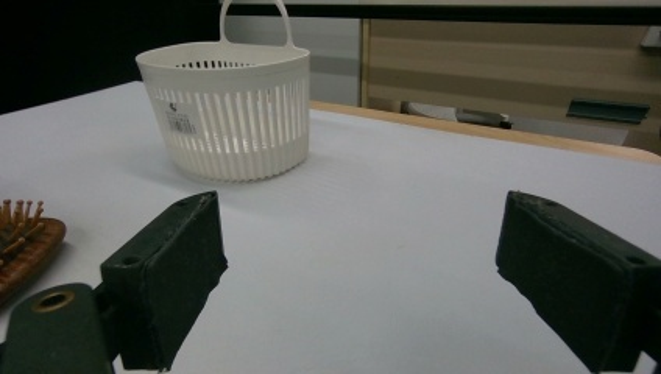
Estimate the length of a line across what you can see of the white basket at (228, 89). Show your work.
Actual size ≈ 13.6 cm
Opposite edges: (158, 119), (307, 68)
Size in the image = √((307 − 158)² + (119 − 68)²) = 157 px
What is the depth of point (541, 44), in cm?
115.7
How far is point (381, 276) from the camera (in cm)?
20.3
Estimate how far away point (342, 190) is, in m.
0.29
